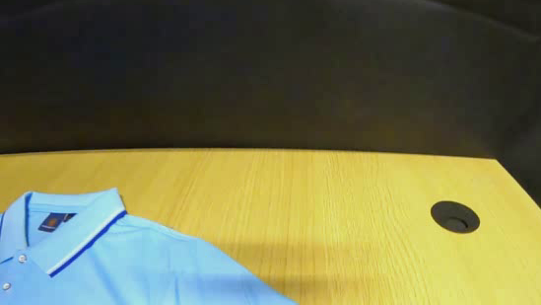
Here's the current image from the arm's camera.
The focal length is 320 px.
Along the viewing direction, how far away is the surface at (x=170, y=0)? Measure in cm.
Around 26 cm.
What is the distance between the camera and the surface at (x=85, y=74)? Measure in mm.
Approximately 319 mm.
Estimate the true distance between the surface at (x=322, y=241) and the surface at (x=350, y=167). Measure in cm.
Just about 13 cm.
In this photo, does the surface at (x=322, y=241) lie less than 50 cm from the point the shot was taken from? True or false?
True.
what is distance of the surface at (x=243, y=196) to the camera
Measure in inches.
About 12 in.
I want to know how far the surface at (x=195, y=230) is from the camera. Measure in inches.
The depth is 10 in.
